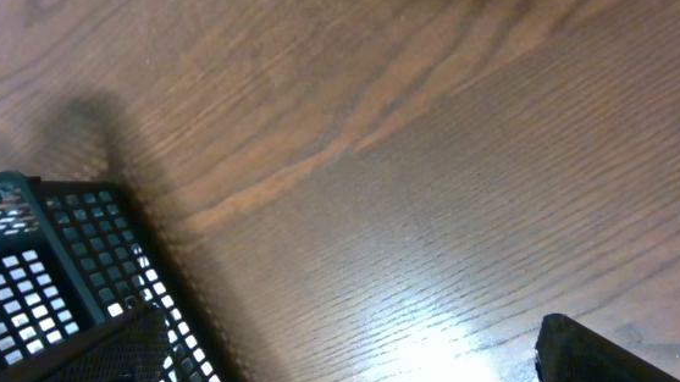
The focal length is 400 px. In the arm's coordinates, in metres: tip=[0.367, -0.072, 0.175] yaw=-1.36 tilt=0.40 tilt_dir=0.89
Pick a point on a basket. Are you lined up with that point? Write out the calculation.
Basket: at (66, 263)
Where the gripper would land: (419, 213)
Error right in the picture ≈ -0.213 m
Error up in the picture ≈ -0.029 m
Picture right, in the arm's axes = (cos(yaw), sin(yaw)) = (cos(-1.36), sin(-1.36)) = (0.209, -0.978)
Picture up, in the arm's axes = (-sin(yaw), cos(yaw)) = (0.978, 0.209)
Move = error right × picture right + error up × picture up = -0.213 × (0.209, -0.978) + (-0.029) × (0.978, 0.209) = (-0.073, 0.202) m
Target = tip + move = (0.367, -0.072) + (-0.073, 0.202) = (0.294, 0.130) m
Length of the move = √((-0.073)² + 0.202²) = 0.215 m
Lined up (within 0.02 m)? 0.215 ≥ 0.02, so no
